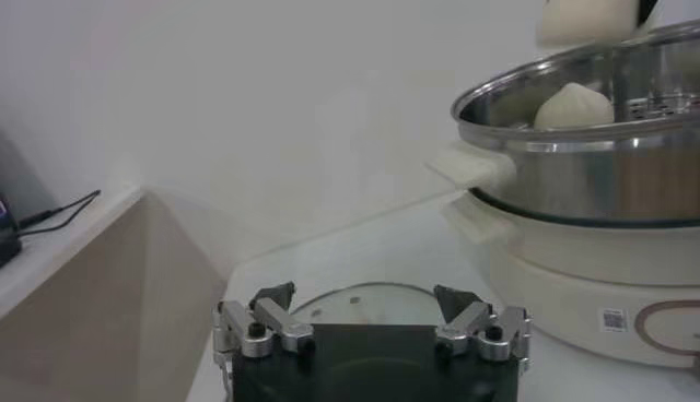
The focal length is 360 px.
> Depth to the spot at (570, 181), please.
253 millimeters
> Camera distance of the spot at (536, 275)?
329 millimeters
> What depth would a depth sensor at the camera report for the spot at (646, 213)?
234 millimeters
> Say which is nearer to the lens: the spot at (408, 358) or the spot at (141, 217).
the spot at (408, 358)
